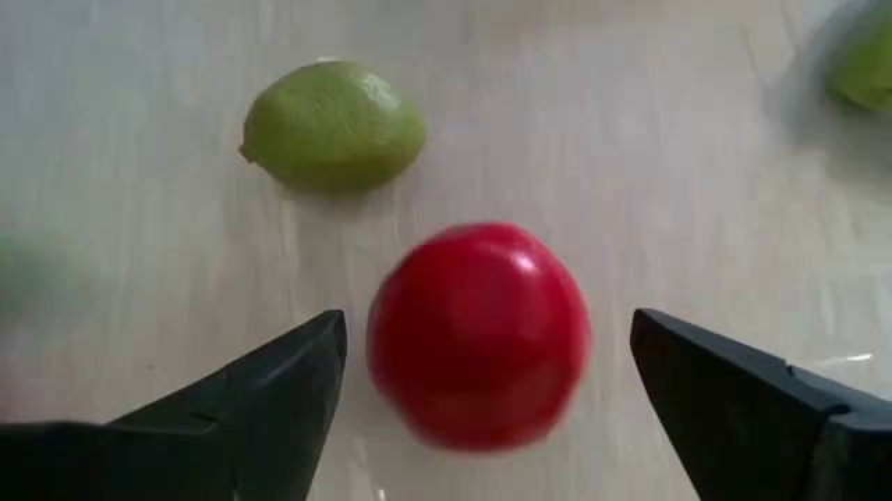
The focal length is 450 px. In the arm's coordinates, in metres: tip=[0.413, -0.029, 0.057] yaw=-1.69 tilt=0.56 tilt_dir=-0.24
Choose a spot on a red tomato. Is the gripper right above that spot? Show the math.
Red tomato: at (478, 334)
Spot straight below the gripper: (490, 329)
Error right in the image ~ -0.003 m
Error up in the image ~ -0.001 m
Image right, in the arm's axes = (cos(yaw), sin(yaw)) = (cos(-1.69), sin(-1.69)) = (-0.119, -0.993)
Image up, in the arm's axes = (-sin(yaw), cos(yaw)) = (0.993, -0.119)
Move = error right * image right + error up * image up = -0.003 * (-0.119, -0.993) + (-0.001) * (0.993, -0.119) = (-0.001, 0.003) m
Goal = tip + move = (0.413, -0.029) + (-0.001, 0.003) = (0.412, -0.026) m
Distance to move = sqrt((-0.001)**2 + 0.003**2) = 0.003 m
Lined up (within 0.02 m)? 0.003 < 0.02, so yes
